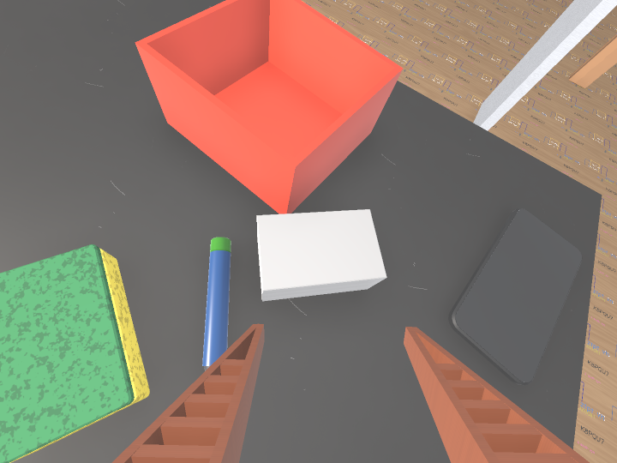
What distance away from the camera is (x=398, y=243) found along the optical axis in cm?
25.3

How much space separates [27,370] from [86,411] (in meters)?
0.04

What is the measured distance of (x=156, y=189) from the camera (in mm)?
237

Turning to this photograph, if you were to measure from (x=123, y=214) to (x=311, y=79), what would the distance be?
22.4cm

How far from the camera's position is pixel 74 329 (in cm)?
16.1

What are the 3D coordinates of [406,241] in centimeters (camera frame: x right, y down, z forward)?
(9.0, 0.9, 25.6)

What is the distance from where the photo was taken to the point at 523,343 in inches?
8.89

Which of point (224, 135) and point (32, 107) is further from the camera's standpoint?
point (32, 107)

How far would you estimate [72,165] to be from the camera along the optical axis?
234 millimetres

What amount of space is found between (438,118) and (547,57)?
39.80 inches

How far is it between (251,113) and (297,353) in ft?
0.75

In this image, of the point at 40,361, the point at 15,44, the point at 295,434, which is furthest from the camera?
the point at 15,44

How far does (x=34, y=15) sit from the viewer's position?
292 millimetres

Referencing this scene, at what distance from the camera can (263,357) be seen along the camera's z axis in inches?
7.84

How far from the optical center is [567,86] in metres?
1.67

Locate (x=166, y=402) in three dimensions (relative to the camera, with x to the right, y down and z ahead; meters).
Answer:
(-0.092, 0.111, 0.180)

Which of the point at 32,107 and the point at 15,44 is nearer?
the point at 32,107
